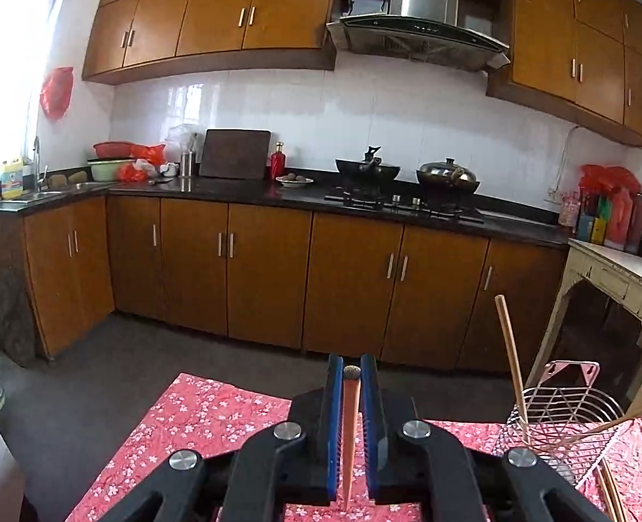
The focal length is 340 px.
Query: Tell me which of the spot at [67, 310] and the spot at [172, 88] is more distant from the lens. Return JSON.
Result: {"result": "spot at [172, 88]"}
Query: More than 3 m between the camera and the spot at [198, 198]? Return JSON.
Result: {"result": false}
Query: In this picture, how far from the camera is the spot at [324, 137]? Report lengths in meters. Return JSON.
Result: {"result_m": 1.83}
Query: What distance is the spot at [271, 0] from the camera at? Report lengths in meters. Return JSON.
Result: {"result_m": 1.31}
Query: Is the spot at [360, 87] more in the foreground than the spot at [241, 195]? Return JSON.
Result: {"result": false}
